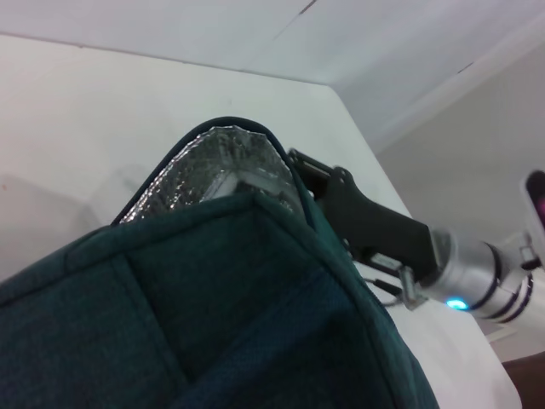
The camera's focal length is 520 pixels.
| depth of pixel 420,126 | 149 cm |
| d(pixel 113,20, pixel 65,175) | 15 cm |
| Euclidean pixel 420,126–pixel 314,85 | 76 cm |
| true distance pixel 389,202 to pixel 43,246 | 59 cm |
